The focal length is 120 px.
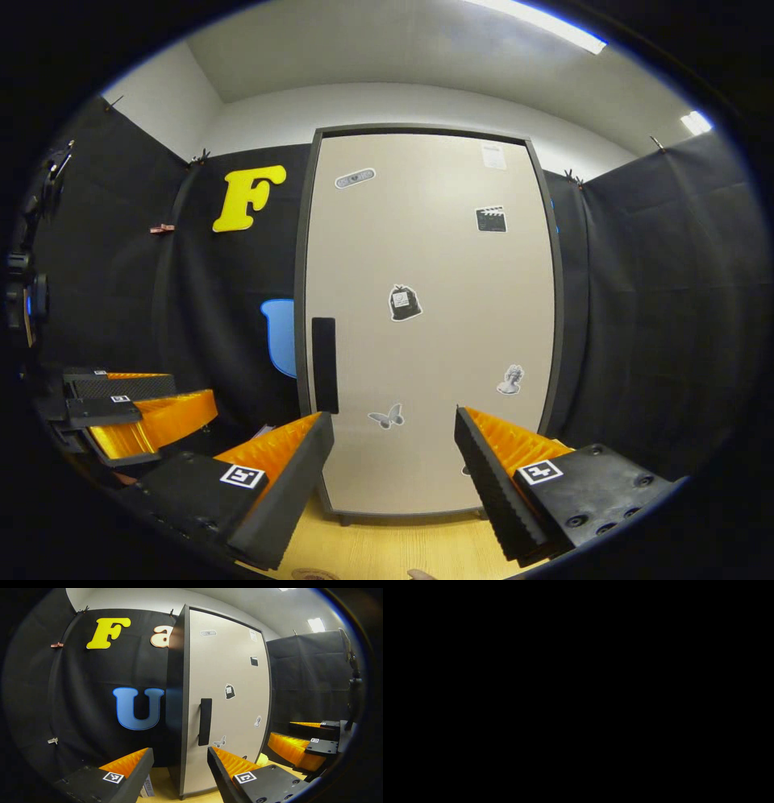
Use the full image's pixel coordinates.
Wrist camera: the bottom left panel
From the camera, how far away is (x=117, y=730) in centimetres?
61.8

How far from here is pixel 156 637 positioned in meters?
0.741

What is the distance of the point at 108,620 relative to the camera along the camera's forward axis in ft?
1.863

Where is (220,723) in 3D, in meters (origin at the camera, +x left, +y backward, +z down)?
(-0.090, -0.358, 0.097)

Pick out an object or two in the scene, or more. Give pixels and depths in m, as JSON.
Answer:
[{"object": "cabinet", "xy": [218, 701], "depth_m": 0.352}]

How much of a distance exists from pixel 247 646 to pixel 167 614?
78.5 cm

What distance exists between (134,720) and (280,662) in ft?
4.886

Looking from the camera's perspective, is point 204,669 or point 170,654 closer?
point 204,669

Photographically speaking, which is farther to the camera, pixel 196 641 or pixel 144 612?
pixel 144 612

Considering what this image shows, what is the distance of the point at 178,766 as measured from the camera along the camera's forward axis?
34.9cm

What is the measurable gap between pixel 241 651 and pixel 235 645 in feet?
0.125

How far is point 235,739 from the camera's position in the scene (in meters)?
0.386

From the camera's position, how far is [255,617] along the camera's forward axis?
146.8 cm

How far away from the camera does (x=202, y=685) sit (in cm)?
33.3

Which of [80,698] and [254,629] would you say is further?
[80,698]

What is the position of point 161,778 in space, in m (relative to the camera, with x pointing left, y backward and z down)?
(0.175, -0.595, 0.611)

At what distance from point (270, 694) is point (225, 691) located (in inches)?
9.82

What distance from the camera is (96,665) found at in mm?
564
